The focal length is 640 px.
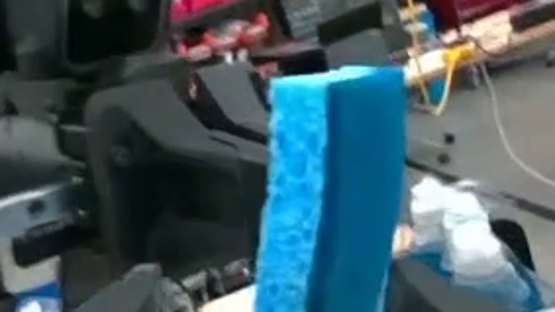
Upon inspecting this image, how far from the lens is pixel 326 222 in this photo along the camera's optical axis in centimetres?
11.1

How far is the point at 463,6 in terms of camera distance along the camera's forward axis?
4.822 meters

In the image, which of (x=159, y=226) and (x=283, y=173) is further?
(x=159, y=226)

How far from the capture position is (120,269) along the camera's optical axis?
0.185 metres

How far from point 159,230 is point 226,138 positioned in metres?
0.035

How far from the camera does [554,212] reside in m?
2.680

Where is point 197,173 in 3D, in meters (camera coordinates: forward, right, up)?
(0.180, -0.023, -0.005)

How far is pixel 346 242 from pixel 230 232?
69mm

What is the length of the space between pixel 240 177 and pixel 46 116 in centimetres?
7.6

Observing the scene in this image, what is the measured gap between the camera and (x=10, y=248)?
173mm

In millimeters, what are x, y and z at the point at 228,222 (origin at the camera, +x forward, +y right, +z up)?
(179, -14, -19)

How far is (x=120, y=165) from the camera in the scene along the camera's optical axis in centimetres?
17.8

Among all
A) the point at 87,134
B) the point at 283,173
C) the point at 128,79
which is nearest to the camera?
the point at 283,173

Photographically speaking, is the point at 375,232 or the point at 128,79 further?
the point at 128,79

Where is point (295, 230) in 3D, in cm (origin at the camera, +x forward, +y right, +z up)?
(11.4, 0.3, -1.3)

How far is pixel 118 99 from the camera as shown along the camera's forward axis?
0.593 feet

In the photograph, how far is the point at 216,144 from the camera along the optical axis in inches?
7.06

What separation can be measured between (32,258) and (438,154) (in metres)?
3.664

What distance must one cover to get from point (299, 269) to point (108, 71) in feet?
0.426

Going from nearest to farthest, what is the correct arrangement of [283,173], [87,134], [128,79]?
[283,173] < [87,134] < [128,79]

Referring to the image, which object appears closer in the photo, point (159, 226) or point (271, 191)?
point (271, 191)

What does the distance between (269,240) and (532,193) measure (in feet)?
9.814

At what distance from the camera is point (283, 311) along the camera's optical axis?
116 mm
